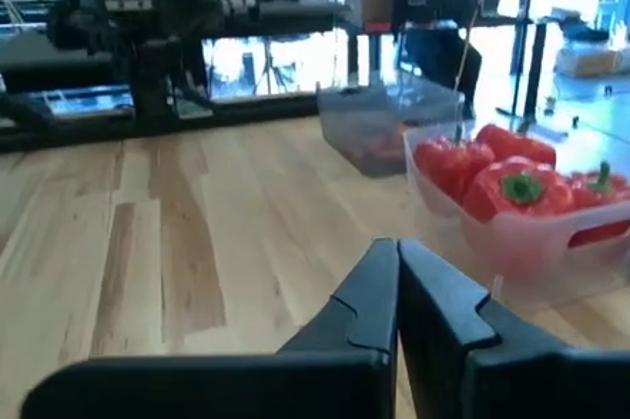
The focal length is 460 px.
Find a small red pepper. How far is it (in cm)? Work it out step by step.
Position in the image: (519, 187)
Endpoints: (468, 192), (567, 182)
Span in the image = √((567 - 468)² + (192 - 182)²) = 100 px
True span ≈ 7.1 cm
Distance from the camera = focal length · true span / span in the image = 460 · 7.1 / 100 = 32.7 cm
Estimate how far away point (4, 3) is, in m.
2.320
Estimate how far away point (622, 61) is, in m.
4.875
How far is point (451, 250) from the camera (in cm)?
38.8
